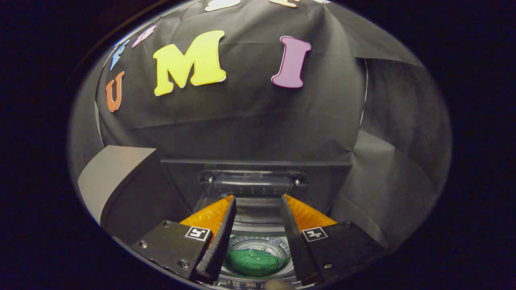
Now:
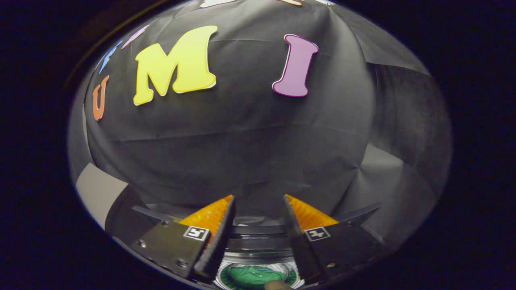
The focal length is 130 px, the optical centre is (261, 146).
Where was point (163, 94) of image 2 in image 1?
[182, 86]
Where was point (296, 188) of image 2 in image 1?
[295, 169]
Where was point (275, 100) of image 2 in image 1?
[275, 91]
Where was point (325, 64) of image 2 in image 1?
[317, 60]
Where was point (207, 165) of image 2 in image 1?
[216, 146]
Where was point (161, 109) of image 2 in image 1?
[180, 98]
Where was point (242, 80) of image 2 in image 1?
[247, 75]
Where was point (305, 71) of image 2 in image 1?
[300, 66]
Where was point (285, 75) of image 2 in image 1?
[282, 70]
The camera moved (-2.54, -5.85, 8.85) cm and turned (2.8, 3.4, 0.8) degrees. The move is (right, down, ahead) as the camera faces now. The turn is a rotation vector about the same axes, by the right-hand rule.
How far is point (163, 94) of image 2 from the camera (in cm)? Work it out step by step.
Same point in image 1: (182, 86)
Lens distortion: too large to triangulate
Estimated depth: about 32.1 cm
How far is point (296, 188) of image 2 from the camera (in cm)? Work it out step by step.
Same point in image 1: (295, 169)
Lens distortion: too large to triangulate
Estimated depth: about 57.7 cm
